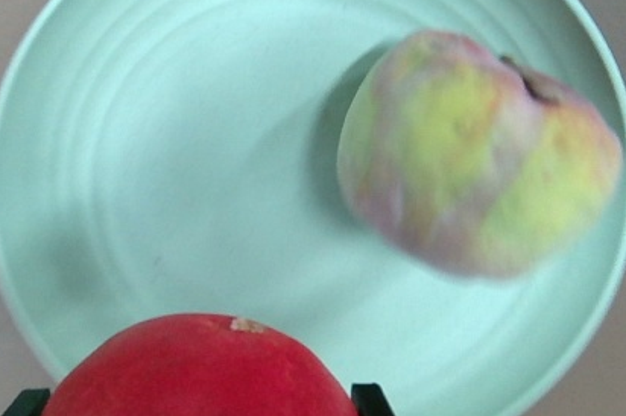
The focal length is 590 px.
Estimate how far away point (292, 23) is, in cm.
20.9
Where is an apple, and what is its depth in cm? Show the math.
Pixel: (477, 163)
Edges: (353, 102), (593, 222)
Size in the image = √((593 − 353)² + (222 − 102)²) = 268 px
True size ≈ 7.4 cm
Depth = focal length × true size ÷ size in the image = 590 × 7.4 ÷ 268 = 16.3 cm
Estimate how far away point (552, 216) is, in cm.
15.3
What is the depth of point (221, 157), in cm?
22.6
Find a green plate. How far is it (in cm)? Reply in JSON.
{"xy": [178, 88], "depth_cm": 21.9}
